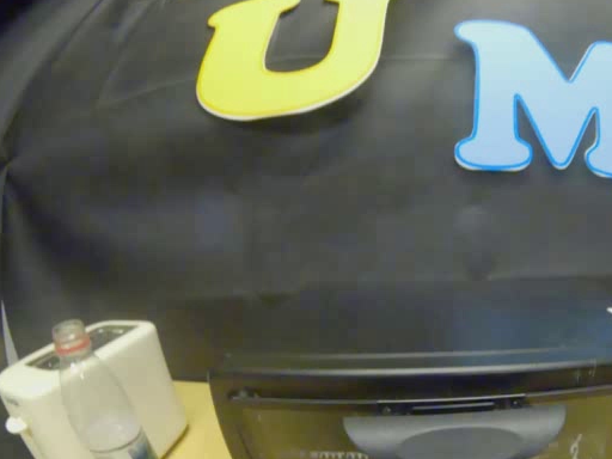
camera to the surface at (463, 262) distance pls
(Unit: mm) Reply in plain English. The range from the camera to the surface at (463, 262) is 508 mm.
camera to the surface at (583, 218) distance pls
(Unit: mm) Reply in plain English. The range from the camera to the surface at (583, 218) is 452 mm.
camera to the surface at (476, 236) distance pls
(Unit: mm) Reply in plain English. The range from the camera to the surface at (476, 236) is 502 mm.
camera to the surface at (177, 148) distance pls
(Unit: mm) Reply in plain English. The range from the camera to the surface at (177, 148) is 615 mm.
camera to the surface at (283, 163) distance pls
(Unit: mm) Reply in plain English. The range from the camera to the surface at (283, 163) is 579 mm.
camera to the surface at (316, 220) distance pls
(Unit: mm) Reply in plain English. The range from the camera to the surface at (316, 220) is 566 mm.
